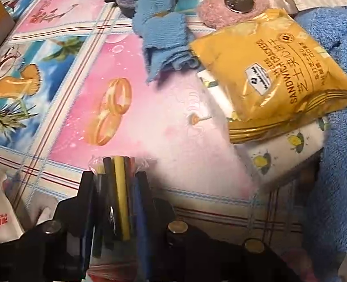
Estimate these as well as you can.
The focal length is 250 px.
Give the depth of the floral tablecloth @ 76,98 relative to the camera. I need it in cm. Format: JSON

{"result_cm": 17.4}

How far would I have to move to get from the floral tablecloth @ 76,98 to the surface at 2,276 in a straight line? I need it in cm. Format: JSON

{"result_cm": 14.1}

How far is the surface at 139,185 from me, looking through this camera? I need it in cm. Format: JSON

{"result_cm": 11.0}

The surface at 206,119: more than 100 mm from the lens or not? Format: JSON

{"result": true}

